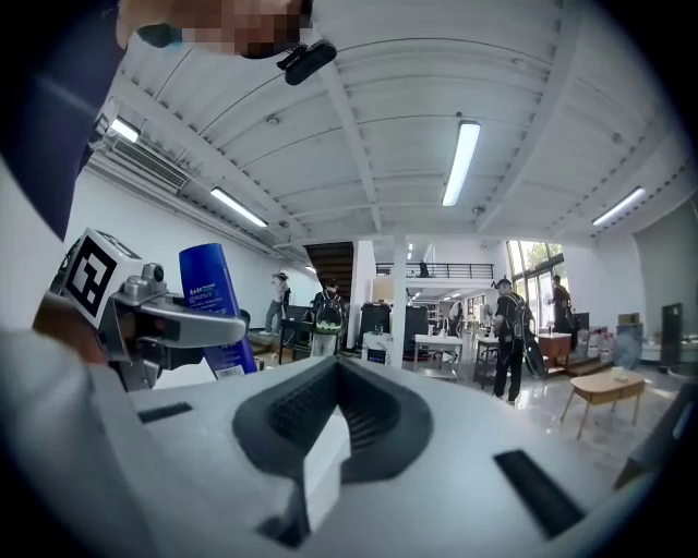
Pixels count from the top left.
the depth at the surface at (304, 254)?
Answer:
4897 millimetres.
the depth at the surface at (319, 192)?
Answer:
2346 millimetres.
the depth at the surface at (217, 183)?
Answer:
2034 millimetres.
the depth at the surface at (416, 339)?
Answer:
2312 millimetres.
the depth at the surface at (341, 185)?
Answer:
2177 millimetres.
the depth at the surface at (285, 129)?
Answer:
1312 millimetres.
